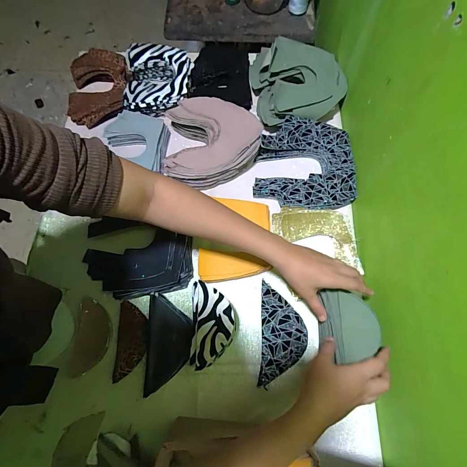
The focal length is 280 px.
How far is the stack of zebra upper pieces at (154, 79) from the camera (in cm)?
60.3
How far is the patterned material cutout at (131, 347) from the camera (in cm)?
45.6
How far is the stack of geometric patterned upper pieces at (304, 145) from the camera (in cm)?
54.9
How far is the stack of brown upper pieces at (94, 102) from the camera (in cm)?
61.8
